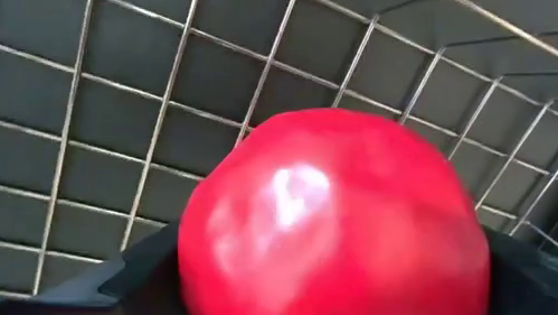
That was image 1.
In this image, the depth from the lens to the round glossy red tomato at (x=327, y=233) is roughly 6.0 cm.
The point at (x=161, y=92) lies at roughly 14.0 cm from the camera.
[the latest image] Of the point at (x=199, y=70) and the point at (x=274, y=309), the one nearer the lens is the point at (x=274, y=309).
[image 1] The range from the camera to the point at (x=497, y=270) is 7.1 cm.
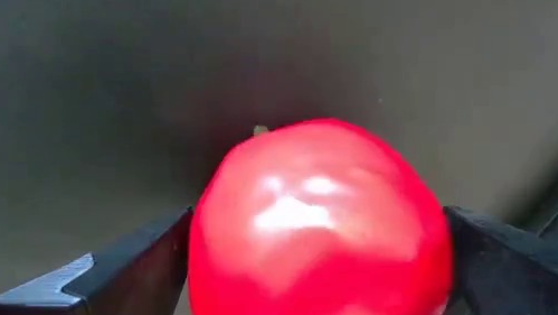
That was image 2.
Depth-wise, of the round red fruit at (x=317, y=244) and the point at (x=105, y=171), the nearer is the round red fruit at (x=317, y=244).
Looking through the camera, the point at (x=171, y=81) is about 11.6 cm away.
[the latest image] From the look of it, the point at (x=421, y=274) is 8.2 cm from the camera.
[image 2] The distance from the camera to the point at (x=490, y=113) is 15.0 cm.
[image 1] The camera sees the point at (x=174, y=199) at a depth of 16.1 cm.
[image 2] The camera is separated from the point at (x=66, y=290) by 6.1 cm.
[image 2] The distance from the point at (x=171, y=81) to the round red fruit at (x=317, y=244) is 7.1 cm.
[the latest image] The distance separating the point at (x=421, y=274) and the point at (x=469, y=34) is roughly 9.7 cm.
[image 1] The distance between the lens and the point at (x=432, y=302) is 6.0 cm.
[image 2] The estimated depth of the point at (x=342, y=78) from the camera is 12.9 cm.
